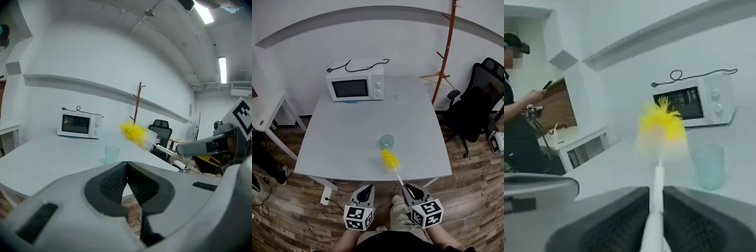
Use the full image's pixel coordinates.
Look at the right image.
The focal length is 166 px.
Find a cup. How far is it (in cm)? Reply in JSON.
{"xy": [710, 165], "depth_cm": 36.5}
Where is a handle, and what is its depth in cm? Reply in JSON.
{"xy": [652, 222], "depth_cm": 9.4}
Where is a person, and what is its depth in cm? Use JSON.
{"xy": [508, 117], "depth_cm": 92.4}
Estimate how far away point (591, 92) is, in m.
1.715
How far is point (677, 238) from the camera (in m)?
0.083
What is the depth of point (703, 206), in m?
0.074
